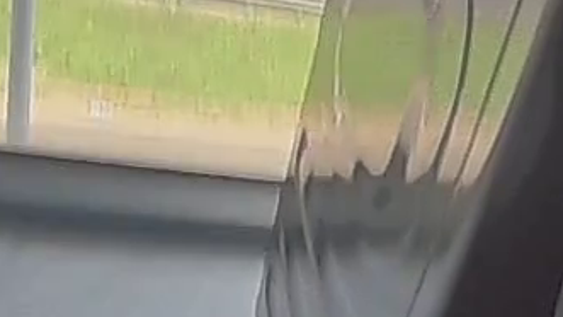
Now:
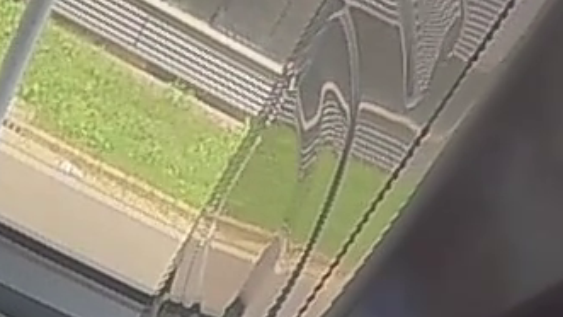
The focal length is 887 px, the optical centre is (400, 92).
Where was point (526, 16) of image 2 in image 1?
out of view
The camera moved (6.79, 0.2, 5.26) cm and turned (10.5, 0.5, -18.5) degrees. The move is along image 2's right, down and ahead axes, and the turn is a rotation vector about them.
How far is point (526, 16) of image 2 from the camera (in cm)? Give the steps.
Same point in image 1: out of view, so can't triangulate
Depth: about 33.4 cm
